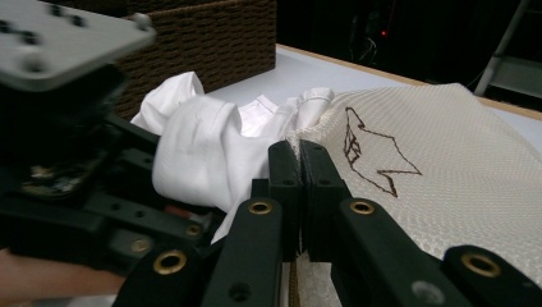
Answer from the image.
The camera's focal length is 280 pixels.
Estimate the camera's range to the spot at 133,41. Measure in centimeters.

10.5 centimeters

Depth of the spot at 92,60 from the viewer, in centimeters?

9.0 centimeters

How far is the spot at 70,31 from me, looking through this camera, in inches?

3.7 inches

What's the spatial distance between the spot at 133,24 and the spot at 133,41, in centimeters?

1.2 centimeters

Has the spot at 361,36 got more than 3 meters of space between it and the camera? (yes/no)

No

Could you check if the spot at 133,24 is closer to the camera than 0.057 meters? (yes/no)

No

